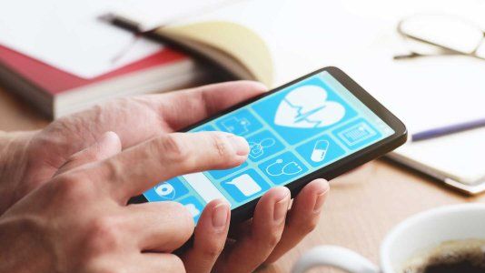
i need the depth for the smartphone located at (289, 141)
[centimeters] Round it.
Maybe 55 cm.
